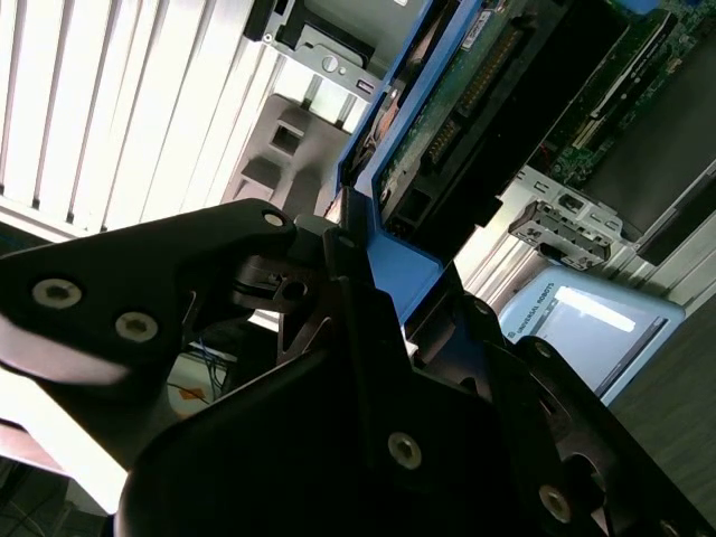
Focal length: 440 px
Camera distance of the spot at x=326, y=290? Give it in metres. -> 0.102 metres
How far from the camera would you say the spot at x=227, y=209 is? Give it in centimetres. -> 10.4 centimetres
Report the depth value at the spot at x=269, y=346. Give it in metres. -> 1.470 metres
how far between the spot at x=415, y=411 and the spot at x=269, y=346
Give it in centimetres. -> 144.9 centimetres
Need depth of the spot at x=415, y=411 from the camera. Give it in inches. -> 2.9 inches
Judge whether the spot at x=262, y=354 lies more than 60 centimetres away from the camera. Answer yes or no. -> yes
